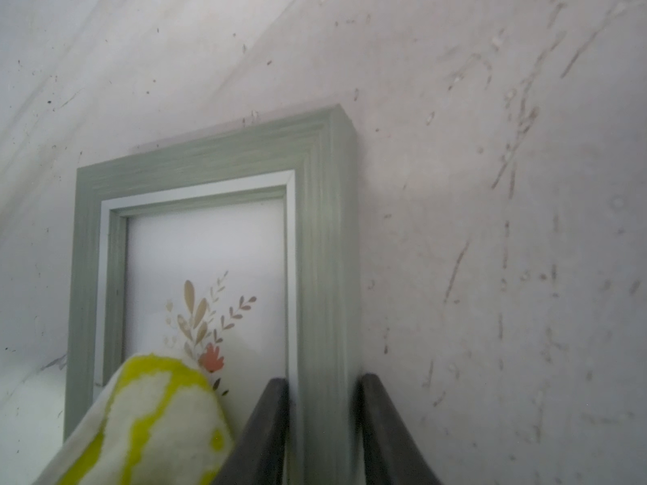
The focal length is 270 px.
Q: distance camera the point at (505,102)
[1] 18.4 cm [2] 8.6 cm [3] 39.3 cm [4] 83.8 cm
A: 2
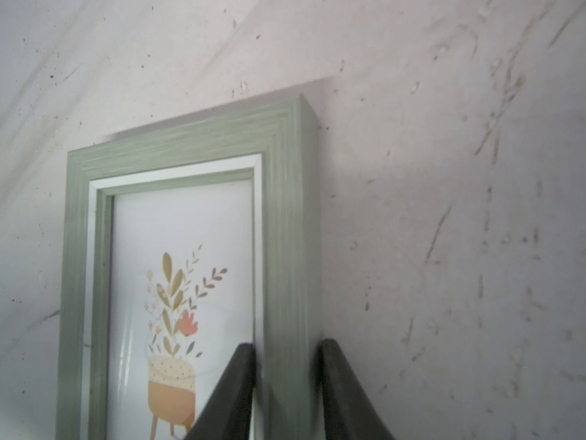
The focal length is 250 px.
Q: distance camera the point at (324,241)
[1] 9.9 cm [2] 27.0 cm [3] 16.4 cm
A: 1
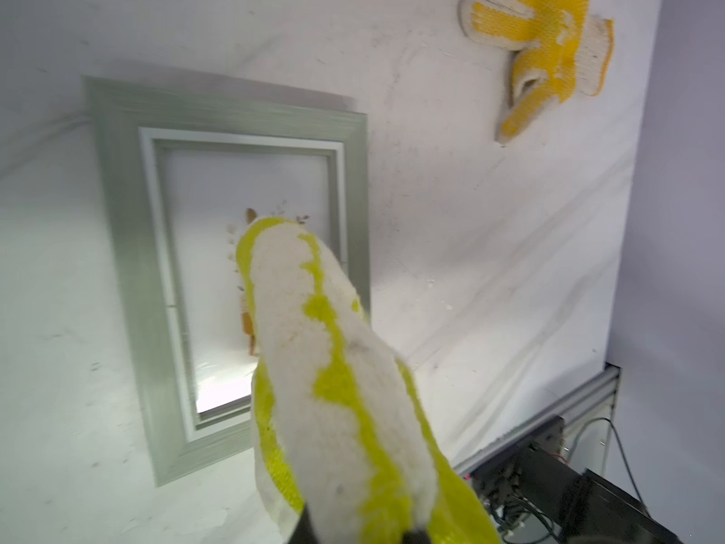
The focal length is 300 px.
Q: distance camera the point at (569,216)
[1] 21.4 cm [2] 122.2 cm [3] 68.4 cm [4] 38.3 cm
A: 4
